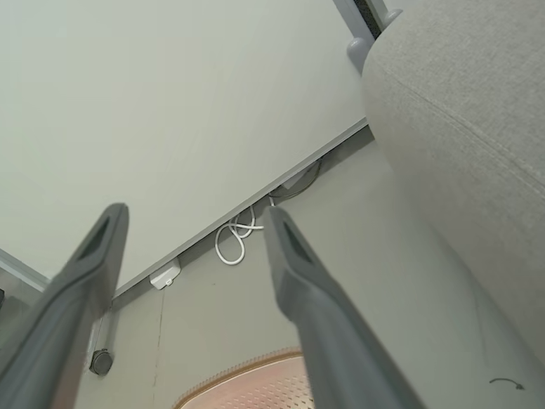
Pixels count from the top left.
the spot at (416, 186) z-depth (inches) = 16.1
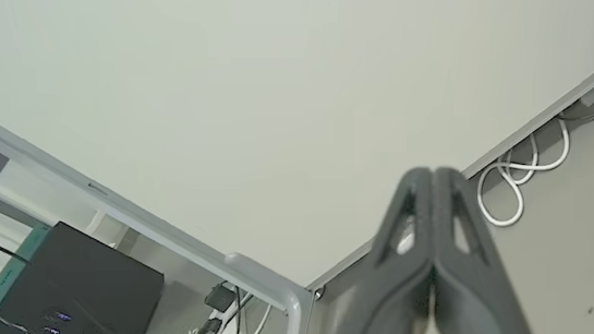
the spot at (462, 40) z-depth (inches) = 28.3
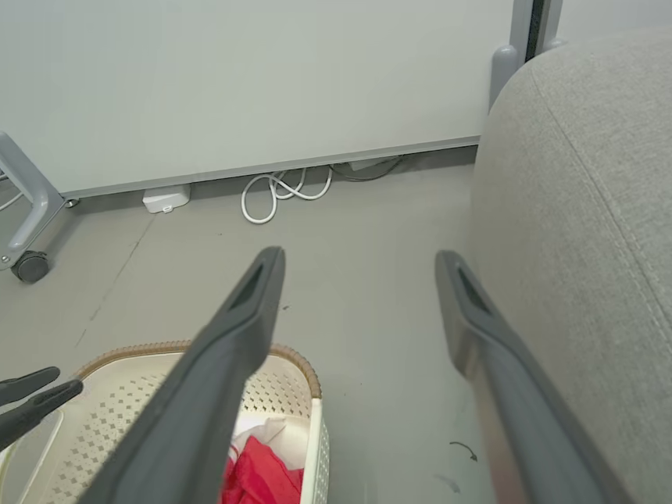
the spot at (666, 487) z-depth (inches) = 5.4
